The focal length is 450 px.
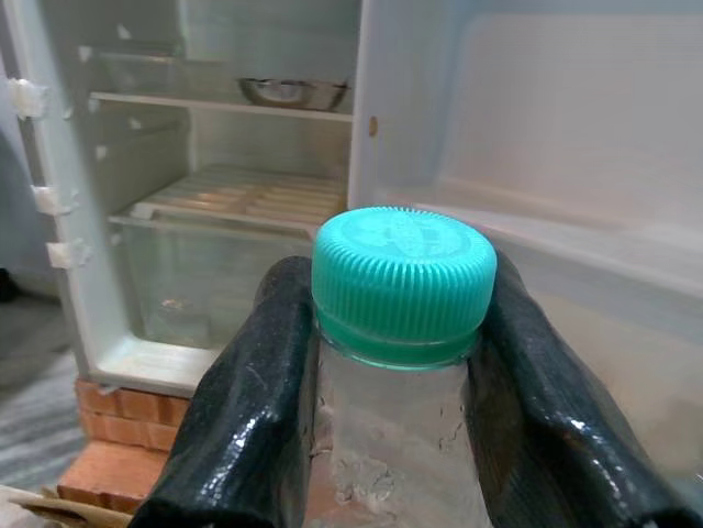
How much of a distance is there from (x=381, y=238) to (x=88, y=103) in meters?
0.666

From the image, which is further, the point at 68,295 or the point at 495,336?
the point at 68,295

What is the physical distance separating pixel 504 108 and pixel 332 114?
26.6 centimetres

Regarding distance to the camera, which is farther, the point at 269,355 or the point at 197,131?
the point at 197,131

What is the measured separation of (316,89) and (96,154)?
0.329 meters

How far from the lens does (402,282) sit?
0.207 feet

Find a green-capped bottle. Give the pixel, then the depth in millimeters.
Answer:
(401,329), 65 millimeters

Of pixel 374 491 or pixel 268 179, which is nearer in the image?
pixel 374 491

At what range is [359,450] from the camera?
0.288 ft

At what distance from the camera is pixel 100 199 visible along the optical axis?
2.110ft

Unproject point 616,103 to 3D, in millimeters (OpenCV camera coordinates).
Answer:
(173, -99, 290)

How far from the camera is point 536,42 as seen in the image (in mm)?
306

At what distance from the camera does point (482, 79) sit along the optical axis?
1.101 feet

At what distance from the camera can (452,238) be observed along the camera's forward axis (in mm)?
75

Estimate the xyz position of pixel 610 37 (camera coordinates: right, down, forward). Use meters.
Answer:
(0.163, -0.137, 0.281)

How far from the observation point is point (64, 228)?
588 mm

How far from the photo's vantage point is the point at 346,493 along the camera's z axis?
93mm

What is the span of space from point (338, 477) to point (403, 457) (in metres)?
0.015
